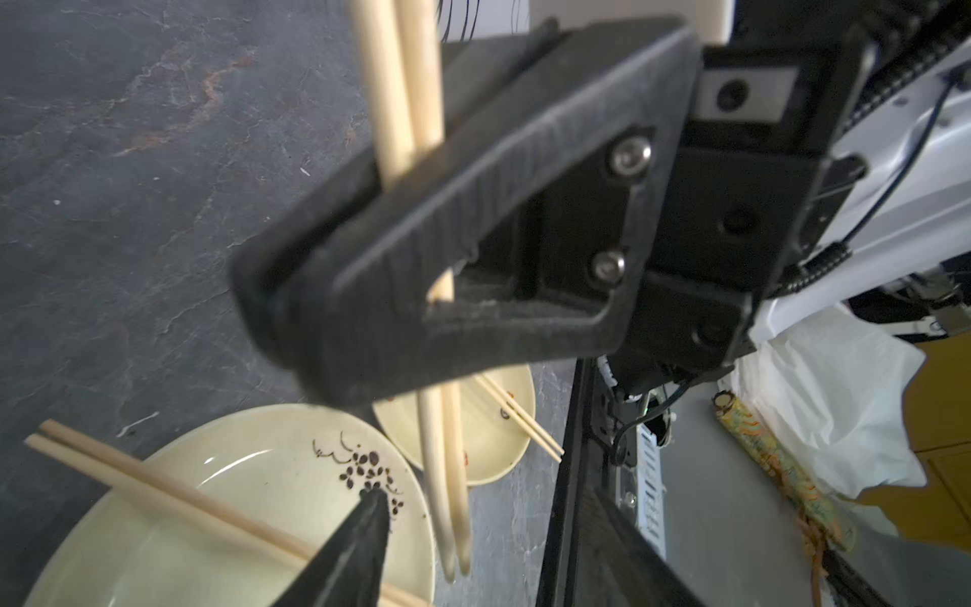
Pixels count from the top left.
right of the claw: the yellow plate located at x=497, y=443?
yes

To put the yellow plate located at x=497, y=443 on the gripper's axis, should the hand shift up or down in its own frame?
down

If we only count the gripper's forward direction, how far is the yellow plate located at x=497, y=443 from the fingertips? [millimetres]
127 mm

